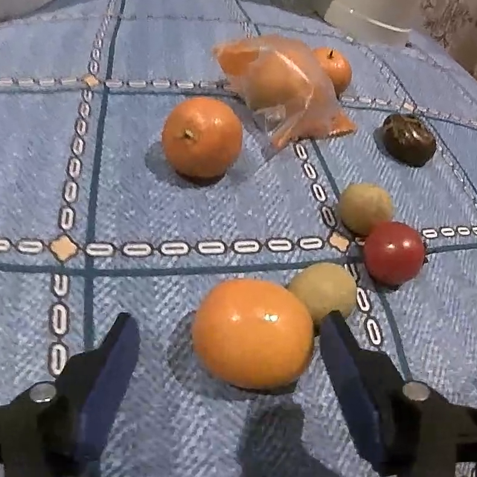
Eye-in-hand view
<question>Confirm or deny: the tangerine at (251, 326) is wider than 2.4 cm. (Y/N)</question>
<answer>Y</answer>
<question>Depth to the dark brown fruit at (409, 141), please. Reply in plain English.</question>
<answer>Along the camera's viewing axis, the dark brown fruit at (409, 141) is 22.4 cm out.</answer>
